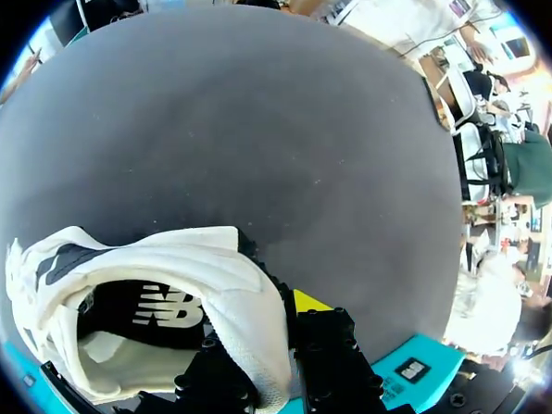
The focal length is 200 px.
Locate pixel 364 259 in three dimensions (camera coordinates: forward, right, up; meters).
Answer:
(0.228, 0.114, -0.067)

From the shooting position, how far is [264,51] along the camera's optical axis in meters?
0.20

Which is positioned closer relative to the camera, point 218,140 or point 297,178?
point 218,140

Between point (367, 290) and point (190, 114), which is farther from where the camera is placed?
point (367, 290)

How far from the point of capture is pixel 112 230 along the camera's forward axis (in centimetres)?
14.3

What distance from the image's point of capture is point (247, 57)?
0.640 feet

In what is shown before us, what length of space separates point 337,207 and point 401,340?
0.32 metres

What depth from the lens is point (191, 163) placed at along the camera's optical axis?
0.17m

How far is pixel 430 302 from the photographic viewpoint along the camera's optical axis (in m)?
0.29

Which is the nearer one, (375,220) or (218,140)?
(218,140)

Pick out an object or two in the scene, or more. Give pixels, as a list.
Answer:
- white heel fabric [253, 327]
- dark insole [152, 309]

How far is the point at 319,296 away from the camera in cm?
20.6

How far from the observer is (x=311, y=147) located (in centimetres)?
21.2

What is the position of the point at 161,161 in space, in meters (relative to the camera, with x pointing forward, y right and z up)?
(0.164, -0.111, 0.045)

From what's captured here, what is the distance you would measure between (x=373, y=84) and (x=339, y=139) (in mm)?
160

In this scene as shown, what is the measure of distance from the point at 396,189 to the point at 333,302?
0.19 m

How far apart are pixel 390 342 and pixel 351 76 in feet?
1.52

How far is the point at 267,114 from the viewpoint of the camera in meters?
0.20
